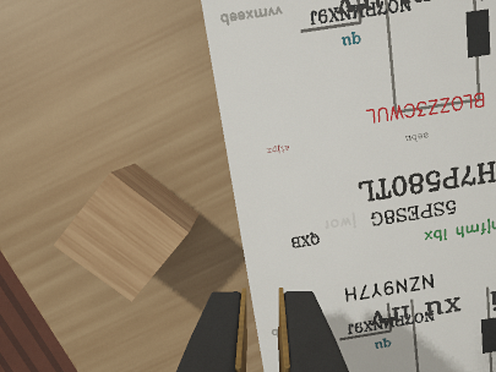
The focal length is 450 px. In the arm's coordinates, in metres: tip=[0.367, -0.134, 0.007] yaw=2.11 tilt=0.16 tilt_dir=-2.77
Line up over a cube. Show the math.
Cube: at (127, 230)
Going straight down, the gripper lands at: (259, 263)
Offset right in the image ≈ -0.037 m
Offset up in the image ≈ 0.015 m
Image right, in the arm's axes = (cos(yaw), sin(yaw)) = (cos(2.11), sin(2.11)) = (-0.513, 0.858)
Image up, in the arm's axes = (-sin(yaw), cos(yaw)) = (-0.858, -0.513)
Move = offset right × image right + offset up × image up = -0.037 × (-0.513, 0.858) + 0.015 × (-0.858, -0.513) = (0.006, -0.039) m
Target = tip + move = (0.367, -0.134) + (0.006, -0.039) = (0.373, -0.173) m
Distance to move = √(0.006² + (-0.039)²) = 0.039 m
Lined up before the move (within 0.02 m)? 0.039 ≥ 0.02, so no
